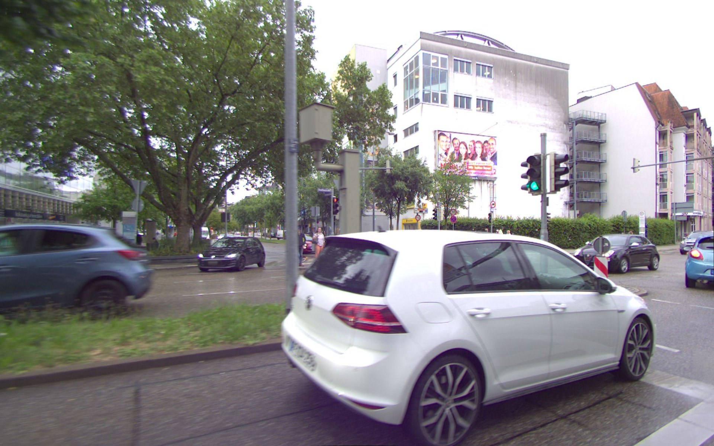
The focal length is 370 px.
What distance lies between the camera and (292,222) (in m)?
5.29

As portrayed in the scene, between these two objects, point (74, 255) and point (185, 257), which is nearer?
point (74, 255)

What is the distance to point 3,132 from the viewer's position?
15.4 metres

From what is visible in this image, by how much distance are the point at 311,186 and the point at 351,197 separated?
105ft

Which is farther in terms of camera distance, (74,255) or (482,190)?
(482,190)

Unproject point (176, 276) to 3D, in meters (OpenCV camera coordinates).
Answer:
(-3.22, 0.86, 6.43)

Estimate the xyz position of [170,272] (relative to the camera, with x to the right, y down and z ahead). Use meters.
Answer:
(-3.26, 0.77, 6.31)

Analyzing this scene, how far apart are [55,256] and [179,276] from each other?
175cm

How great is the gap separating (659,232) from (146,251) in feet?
169

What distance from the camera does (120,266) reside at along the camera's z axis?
5.88 m

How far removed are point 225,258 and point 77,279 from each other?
9.18 m

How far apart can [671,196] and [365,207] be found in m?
44.4

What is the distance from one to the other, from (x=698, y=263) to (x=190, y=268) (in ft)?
55.8

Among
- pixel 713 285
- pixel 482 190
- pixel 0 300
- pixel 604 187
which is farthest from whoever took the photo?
pixel 604 187

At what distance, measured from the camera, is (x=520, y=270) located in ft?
9.75

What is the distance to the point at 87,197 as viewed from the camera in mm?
40295

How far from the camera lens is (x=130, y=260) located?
5956 millimetres

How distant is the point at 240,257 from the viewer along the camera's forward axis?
1539 cm

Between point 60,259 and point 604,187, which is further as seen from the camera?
point 604,187

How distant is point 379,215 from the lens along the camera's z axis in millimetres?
54200

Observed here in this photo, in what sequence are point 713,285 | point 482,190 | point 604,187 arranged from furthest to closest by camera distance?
point 604,187, point 482,190, point 713,285

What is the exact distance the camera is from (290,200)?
527cm

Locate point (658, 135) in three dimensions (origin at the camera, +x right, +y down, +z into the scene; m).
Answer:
(44.15, -12.88, 54.12)
